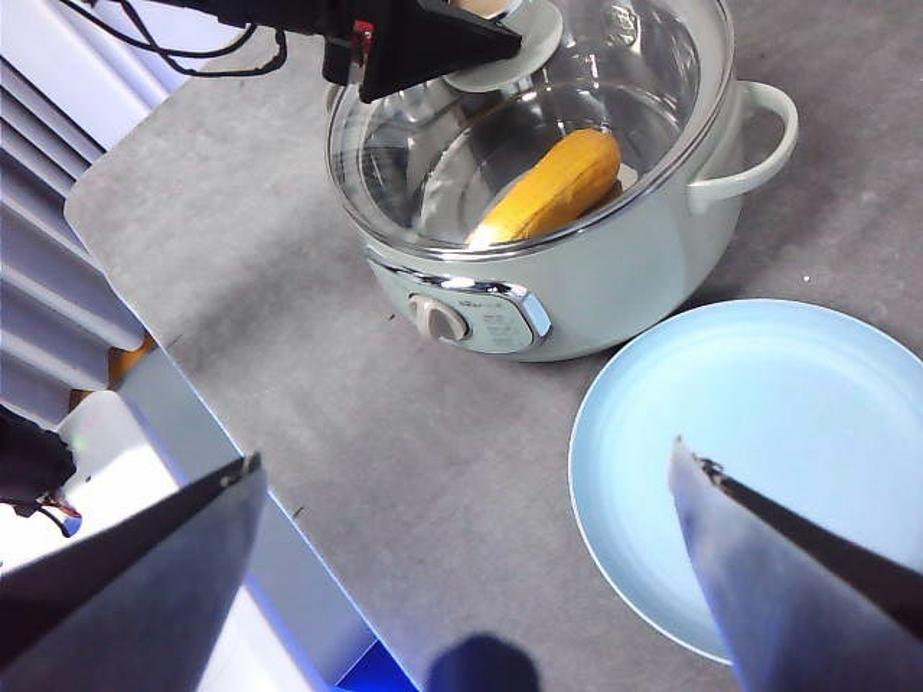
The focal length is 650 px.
Input: How far should the hand move laterally to line up with the plate at (796, 395)? Reply in plain English.
Output: Just about 18.4cm to the right.
Input: How far do the fingertips need to slide left or right to match up with the corn? Reply in plain English.
Output: Roughly 6.6cm to the right for the corn.
Input: If I'm looking through this camera, how far away is the corn? Reply in plain English.
Output: 40.0cm from the camera.
Input: From the tips of the fingers, how far forward along the approach axis is the round knob? Reply in plain English.
Output: That'd be 24.4cm.
Input: To grab the round knob, do I steer left or right? Reply in plain English.
Output: Left, judging by the image.
